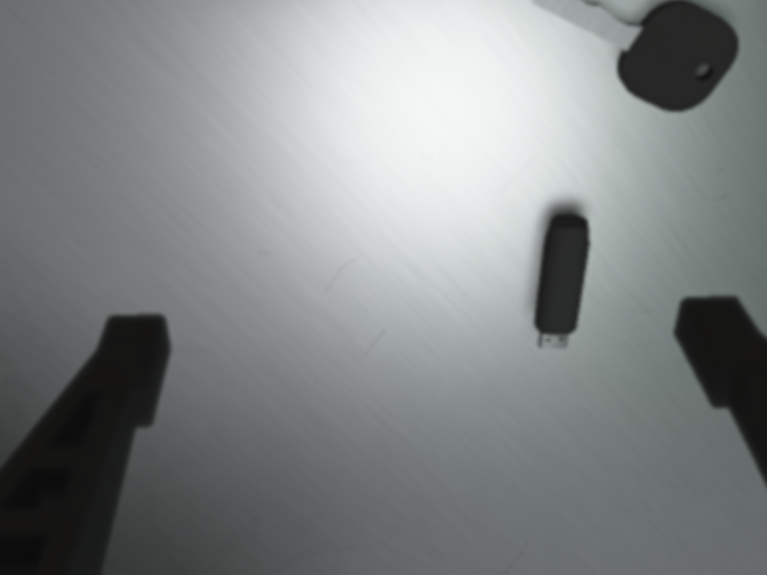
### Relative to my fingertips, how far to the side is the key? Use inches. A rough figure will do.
right: 2

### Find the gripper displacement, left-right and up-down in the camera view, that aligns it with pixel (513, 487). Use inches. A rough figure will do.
right: 2; down: 5

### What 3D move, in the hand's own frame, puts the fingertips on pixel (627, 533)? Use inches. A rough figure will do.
right: 3; down: 6; forward: 3

